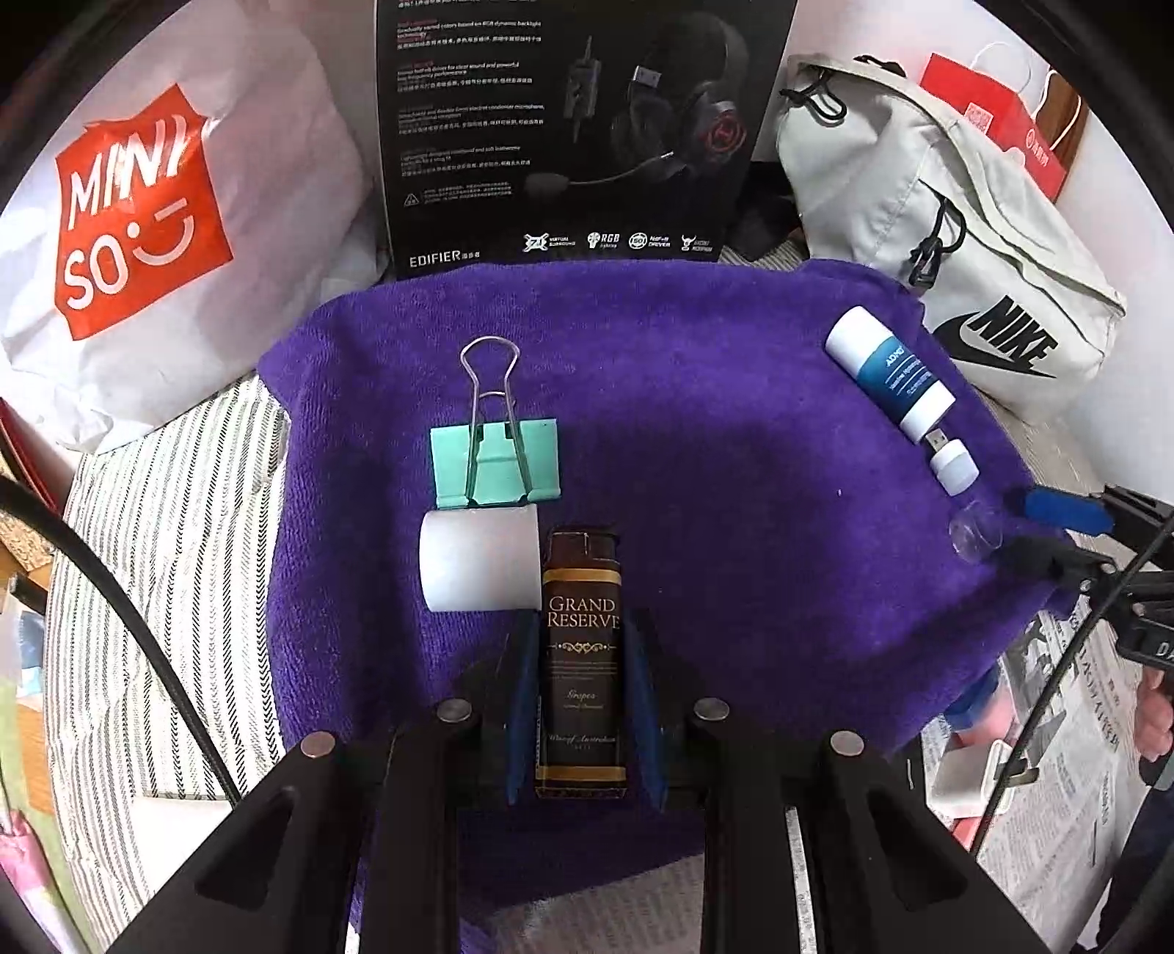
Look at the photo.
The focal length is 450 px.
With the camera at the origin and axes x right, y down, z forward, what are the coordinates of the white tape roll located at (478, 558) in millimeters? (-25, 12, 111)
